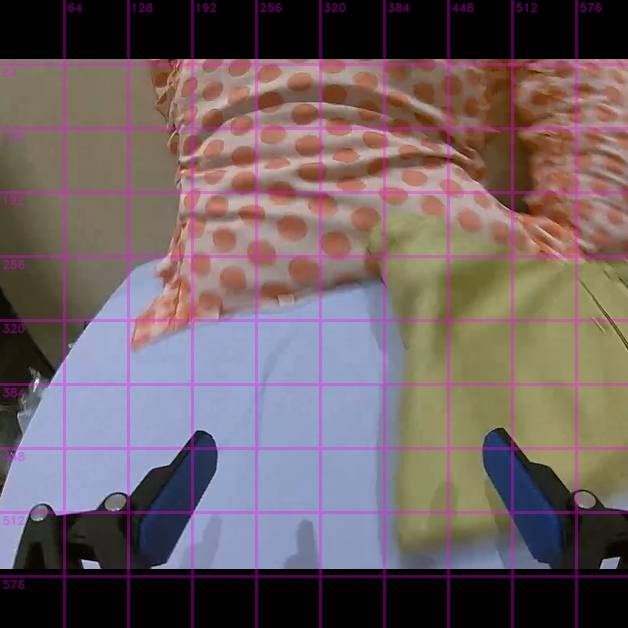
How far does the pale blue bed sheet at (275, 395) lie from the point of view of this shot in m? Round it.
0.23 m
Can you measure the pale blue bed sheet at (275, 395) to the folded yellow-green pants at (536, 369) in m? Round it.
0.18 m
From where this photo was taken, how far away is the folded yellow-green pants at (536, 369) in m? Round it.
0.17 m
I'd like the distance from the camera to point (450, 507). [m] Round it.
0.12 m
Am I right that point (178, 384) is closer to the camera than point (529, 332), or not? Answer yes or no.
no
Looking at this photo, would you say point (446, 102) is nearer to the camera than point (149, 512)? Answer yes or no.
no
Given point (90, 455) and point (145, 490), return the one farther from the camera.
point (90, 455)
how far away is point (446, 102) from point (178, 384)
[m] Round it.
0.43 m
